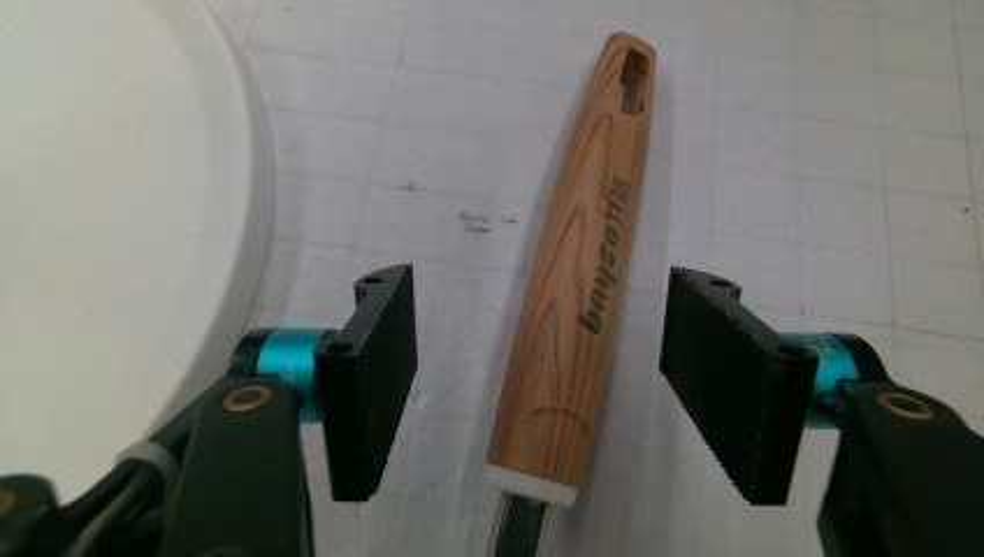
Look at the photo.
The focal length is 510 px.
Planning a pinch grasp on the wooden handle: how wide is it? 2.0 centimeters
